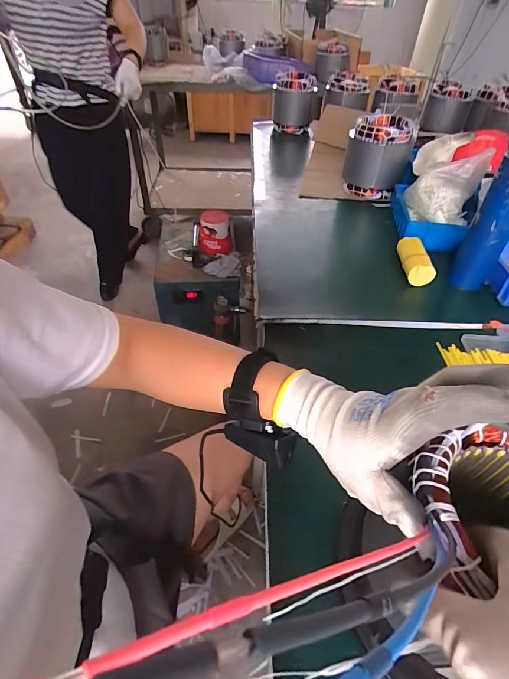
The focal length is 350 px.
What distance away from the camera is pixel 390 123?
0.891m

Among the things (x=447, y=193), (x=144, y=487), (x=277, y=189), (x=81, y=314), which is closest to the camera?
(x=81, y=314)

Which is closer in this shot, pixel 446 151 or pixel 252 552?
pixel 446 151

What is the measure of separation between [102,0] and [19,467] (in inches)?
61.14

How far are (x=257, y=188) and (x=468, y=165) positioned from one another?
0.501 meters

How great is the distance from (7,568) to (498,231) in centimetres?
72.7

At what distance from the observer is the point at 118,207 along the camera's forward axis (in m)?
1.846

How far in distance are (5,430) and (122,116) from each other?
1.638 metres

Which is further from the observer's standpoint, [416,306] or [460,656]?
[416,306]

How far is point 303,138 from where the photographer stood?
1.320 meters

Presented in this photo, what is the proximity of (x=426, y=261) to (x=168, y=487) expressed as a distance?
59.8 centimetres

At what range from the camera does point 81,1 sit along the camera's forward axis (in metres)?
1.142

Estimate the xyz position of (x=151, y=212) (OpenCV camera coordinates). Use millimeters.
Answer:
(-609, -749, 2080)

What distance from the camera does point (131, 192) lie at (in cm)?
178.6

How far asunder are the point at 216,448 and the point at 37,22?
1471mm

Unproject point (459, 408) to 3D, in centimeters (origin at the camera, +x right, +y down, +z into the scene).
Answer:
(10.2, 3.4, 17.5)

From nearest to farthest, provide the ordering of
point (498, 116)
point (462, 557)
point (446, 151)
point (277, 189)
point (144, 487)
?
point (462, 557) → point (144, 487) → point (446, 151) → point (277, 189) → point (498, 116)

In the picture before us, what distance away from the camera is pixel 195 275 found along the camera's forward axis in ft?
4.274

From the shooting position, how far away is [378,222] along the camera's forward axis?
31.33 inches

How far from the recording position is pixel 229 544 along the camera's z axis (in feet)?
3.373

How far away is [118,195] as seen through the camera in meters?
1.803

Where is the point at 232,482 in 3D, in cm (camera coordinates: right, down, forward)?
(-4.5, 30.1, 74.0)

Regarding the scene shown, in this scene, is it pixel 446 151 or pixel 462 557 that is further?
pixel 446 151
